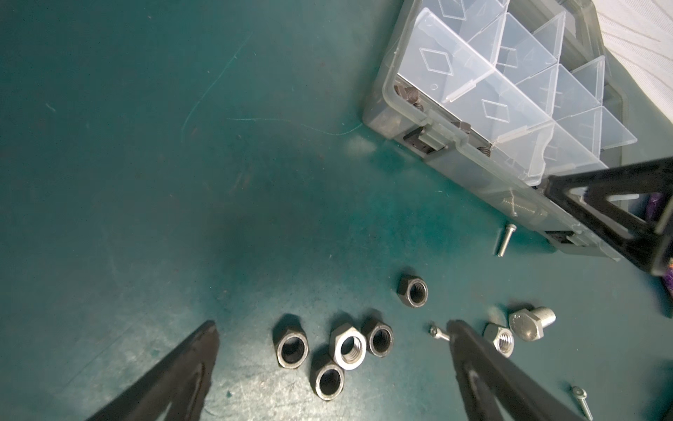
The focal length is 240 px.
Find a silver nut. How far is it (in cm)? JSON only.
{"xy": [347, 339], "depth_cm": 16.8}
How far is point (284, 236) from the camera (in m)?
0.17
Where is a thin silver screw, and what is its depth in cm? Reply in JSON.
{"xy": [435, 332], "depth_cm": 20.0}
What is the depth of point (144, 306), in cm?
13.4
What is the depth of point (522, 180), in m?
0.20
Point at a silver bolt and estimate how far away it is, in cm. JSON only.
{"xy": [510, 228], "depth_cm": 24.7}
